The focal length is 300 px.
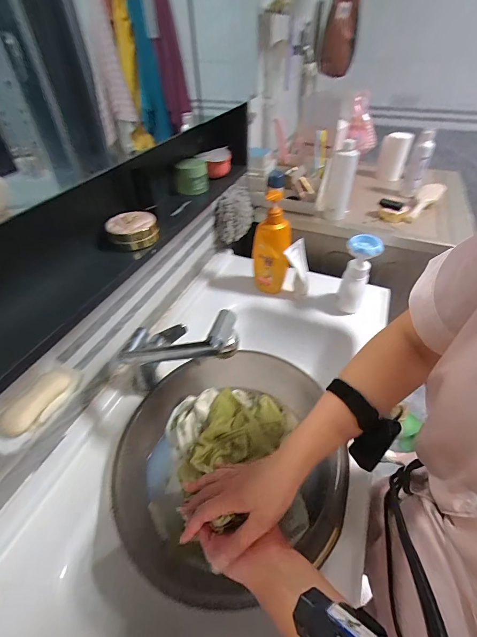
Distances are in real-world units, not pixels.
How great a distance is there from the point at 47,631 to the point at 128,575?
0.350ft

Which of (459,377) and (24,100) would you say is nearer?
(459,377)

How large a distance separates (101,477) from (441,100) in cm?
210.2

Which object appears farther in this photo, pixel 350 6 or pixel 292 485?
pixel 350 6

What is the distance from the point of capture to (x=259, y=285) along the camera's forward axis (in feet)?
2.771

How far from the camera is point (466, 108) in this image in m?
1.540

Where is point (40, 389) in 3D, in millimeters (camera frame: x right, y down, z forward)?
(-269, 97, 407)

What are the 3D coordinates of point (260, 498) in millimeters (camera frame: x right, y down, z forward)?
(24, 196, 326)

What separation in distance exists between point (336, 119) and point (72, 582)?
1.165 metres

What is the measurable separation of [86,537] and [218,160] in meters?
0.734

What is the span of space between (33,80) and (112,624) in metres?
2.569

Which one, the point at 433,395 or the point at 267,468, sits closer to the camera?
the point at 433,395

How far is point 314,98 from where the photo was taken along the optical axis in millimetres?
805

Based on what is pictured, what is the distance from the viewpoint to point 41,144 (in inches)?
82.06

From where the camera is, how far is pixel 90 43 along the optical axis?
149.0cm

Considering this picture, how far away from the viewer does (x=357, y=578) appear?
39.0cm

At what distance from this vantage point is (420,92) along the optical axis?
1.447m

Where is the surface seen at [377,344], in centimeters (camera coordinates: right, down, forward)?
(17.4, 3.3, 37.3)

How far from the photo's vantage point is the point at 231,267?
930 millimetres

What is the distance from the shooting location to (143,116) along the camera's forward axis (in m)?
1.804

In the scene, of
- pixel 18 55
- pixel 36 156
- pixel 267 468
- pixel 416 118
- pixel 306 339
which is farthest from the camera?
pixel 36 156

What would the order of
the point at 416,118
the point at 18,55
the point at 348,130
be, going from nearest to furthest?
the point at 348,130, the point at 416,118, the point at 18,55

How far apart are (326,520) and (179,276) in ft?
1.943
